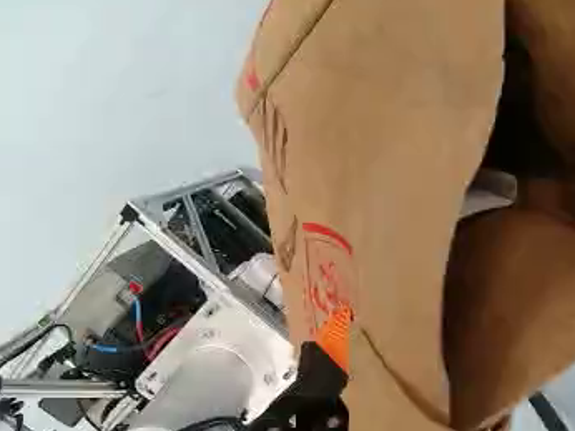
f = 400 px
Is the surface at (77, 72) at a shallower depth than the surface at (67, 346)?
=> no
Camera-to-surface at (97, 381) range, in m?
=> 0.70
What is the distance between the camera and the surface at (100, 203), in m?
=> 1.26
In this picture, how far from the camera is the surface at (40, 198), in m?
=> 1.30
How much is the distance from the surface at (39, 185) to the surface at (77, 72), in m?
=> 0.34
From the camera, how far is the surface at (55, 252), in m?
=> 1.33
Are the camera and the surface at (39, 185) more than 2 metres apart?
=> no
